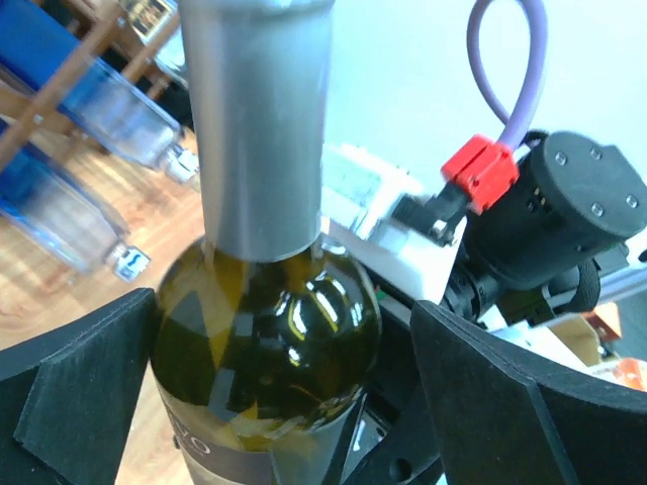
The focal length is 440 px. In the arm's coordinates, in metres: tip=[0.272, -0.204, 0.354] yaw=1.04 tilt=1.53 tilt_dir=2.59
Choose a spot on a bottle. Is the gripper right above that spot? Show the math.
Bottle: at (269, 335)
Going straight down, the gripper lands at: (99, 467)
Gap right in the image ≈ -0.017 m, after correcting for the viewing angle (in raw pixels, the point is right of the landing spot)
Gap up in the image ≈ -0.028 m, after correcting for the viewing angle (in raw pixels, the point is above the landing spot)
Image right, in the arm's axes = (cos(yaw), sin(yaw)) = (cos(1.04), sin(1.04)) = (0.506, 0.862)
Image up, in the arm's axes = (-sin(yaw), cos(yaw)) = (-0.862, 0.506)
Move = gap right · image right + gap up · image up = -0.017 · (0.506, 0.862) + (-0.028) · (-0.862, 0.506) = (0.016, -0.029) m
New position = tip + move = (0.272, -0.204) + (0.016, -0.029) = (0.288, -0.233) m
Distance to move = √(0.016² + (-0.029)²) = 0.033 m
Lined up (within 0.02 m)? 0.033 ≥ 0.02, so no
